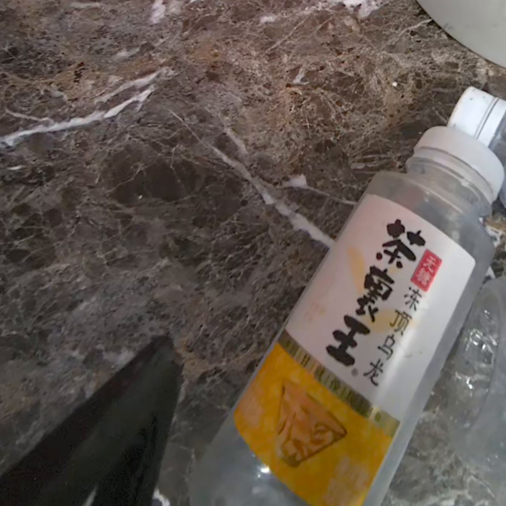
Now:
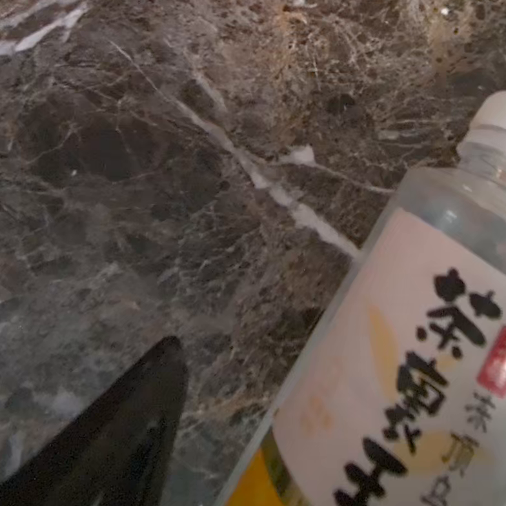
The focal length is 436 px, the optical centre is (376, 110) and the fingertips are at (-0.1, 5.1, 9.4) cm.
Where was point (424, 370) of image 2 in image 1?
[380, 275]
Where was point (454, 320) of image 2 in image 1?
[398, 247]
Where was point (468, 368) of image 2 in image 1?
[405, 273]
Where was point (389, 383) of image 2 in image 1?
[360, 284]
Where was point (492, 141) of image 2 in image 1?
[424, 155]
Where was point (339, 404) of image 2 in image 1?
[329, 301]
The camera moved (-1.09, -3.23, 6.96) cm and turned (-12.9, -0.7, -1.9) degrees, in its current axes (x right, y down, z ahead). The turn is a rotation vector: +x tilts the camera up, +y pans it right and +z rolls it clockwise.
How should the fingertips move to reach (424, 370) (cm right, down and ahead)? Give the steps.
In image 1: (380, 275)
Lens distortion: small
With the camera's turn undone = (380, 275) rotated by (12.9, 0.7, 1.9) degrees = (381, 170)
Disparity in y = 170 - 370 = -200 px
Pixels from centre = 170 - 110 = 60 px
Depth = (focal length * move down - pixels from centre * move ahead) / disparity = (436 * (-3.23) - 60 * 6.96) / (-200) = (-1408.28 - 417.6) / (-200) = -1825.88 / (-200) = 9.1 cm
Right of the camera ~ 1.0 cm
Down from the camera ~ 5.1 cm
Offset = (right, down, depth) - fingertips = (1.0, 5.1, 9.1) - (-0.1, 5.1, 9.4) = (1.1, 0.0, -0.3) cm
If I closed now, would that point be between the fingertips? yes
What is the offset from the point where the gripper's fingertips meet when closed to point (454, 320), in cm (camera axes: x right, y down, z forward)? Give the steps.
In image 1: (398, 247)
Lens distortion: small
With the camera's turn undone = (398, 247) rotated by (12.9, 0.7, 1.9) degrees = (400, 145)
Disparity in y = 145 - 320 = -175 px
Pixels from centre = 145 - 110 = 35 px
Depth = (focal length * move down - pixels from centre * move ahead) / disparity = (436 * (-3.23) - 35 * 6.96) / (-175) = (-1408.28 - 243.6) / (-175) = -1651.88 / (-175) = 9.4 cm
Right of the camera ~ 1.7 cm
Down from the camera ~ 4.3 cm
Offset = (right, down, depth) - fingertips = (1.7, 4.3, 9.4) - (-0.1, 5.1, 9.4) = (1.8, -0.8, 0.0) cm
If I closed now, would that point be between the fingertips? yes
